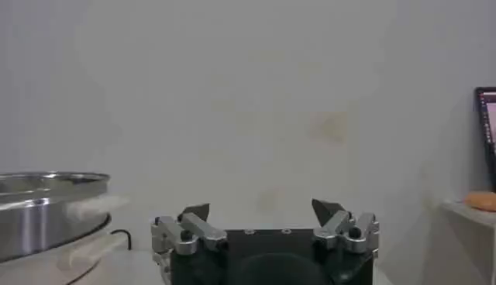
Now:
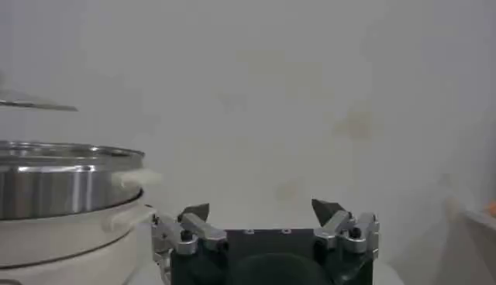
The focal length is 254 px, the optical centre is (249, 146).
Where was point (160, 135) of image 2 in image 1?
[132, 154]
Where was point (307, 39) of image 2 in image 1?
[275, 45]
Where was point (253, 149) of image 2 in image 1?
[230, 161]
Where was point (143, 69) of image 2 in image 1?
[109, 86]
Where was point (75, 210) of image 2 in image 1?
[27, 250]
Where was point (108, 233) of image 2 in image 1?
[68, 272]
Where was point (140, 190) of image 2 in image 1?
[107, 215]
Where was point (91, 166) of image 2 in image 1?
[45, 199]
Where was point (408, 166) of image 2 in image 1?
[386, 165]
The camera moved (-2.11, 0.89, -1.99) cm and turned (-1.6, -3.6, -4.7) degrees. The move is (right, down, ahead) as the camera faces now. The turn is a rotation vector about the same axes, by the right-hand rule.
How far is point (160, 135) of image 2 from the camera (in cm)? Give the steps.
Match in image 1: (132, 154)
Lens distortion: small
Corrected for the turn = (132, 154) rotated by (1.6, 3.6, 4.7) degrees = (151, 138)
Parallax in x = 151 - 160 = -9 px, too small to triangulate
Depth ≈ 70.1 cm
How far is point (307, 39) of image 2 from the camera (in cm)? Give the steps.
Match in image 1: (275, 45)
Lens distortion: small
Corrected for the turn = (275, 45) rotated by (1.6, 3.6, 4.7) degrees = (300, 39)
Parallax in x = 300 - 307 = -7 px, too small to triangulate
Depth ≈ 62.6 cm
